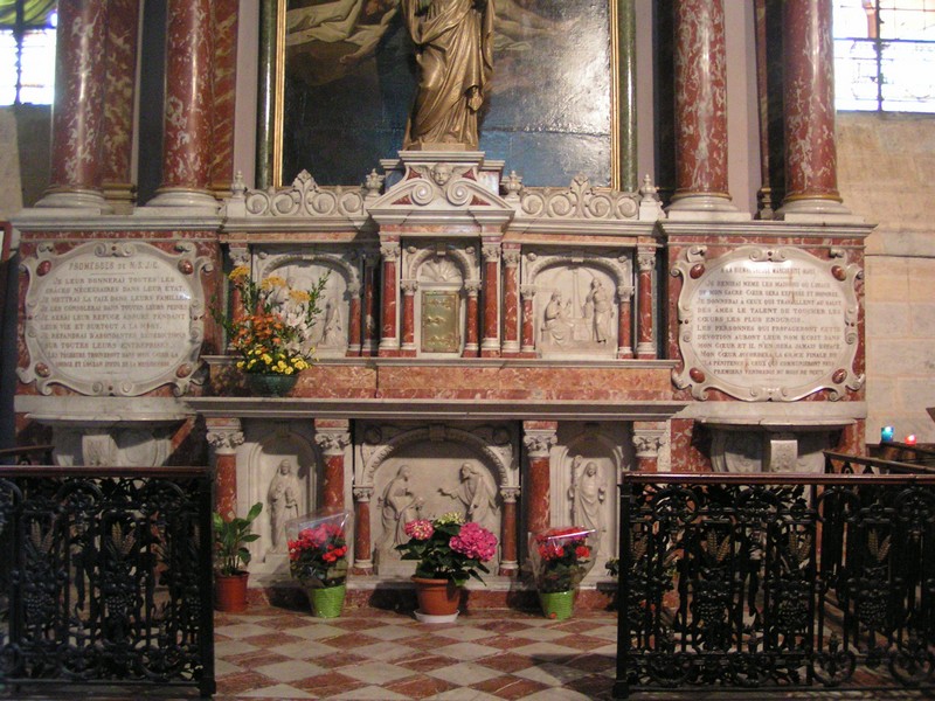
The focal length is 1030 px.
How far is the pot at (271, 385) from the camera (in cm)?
509.9
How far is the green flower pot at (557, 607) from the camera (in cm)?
470.6
